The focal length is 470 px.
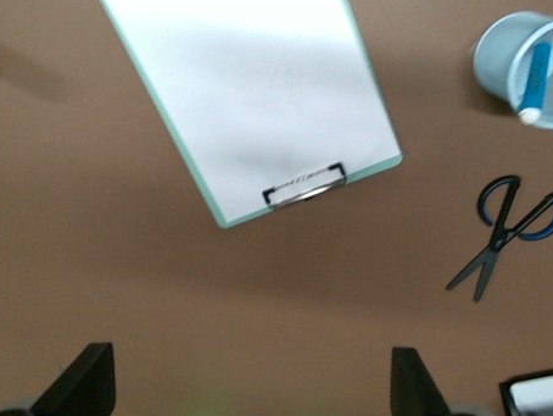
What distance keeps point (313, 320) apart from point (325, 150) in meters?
0.23

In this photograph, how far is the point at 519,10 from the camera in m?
0.43

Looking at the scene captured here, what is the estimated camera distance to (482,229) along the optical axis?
21.04 inches

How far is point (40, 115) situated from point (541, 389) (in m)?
0.69

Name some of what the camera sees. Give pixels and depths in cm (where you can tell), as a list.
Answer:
- blue mesh cup (496, 62)
- light-blue marker (535, 81): 38.2 cm

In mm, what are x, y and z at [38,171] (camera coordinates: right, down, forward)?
(-273, -42, 543)

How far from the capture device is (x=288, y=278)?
0.58 m

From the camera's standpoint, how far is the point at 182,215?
55.4 centimetres

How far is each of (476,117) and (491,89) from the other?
0.05 meters

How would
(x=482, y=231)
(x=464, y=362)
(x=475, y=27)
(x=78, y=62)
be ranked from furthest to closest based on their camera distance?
(x=464, y=362), (x=482, y=231), (x=78, y=62), (x=475, y=27)

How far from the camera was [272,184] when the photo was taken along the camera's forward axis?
526mm

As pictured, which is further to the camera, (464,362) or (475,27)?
(464,362)

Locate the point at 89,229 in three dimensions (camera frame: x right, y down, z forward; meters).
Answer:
(-0.224, 0.026, 0.571)

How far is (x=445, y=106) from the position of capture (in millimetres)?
479

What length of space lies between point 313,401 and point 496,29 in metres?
0.52

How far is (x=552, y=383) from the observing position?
0.60m

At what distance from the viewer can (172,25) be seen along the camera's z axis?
0.46 metres

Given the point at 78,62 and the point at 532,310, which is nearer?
the point at 78,62
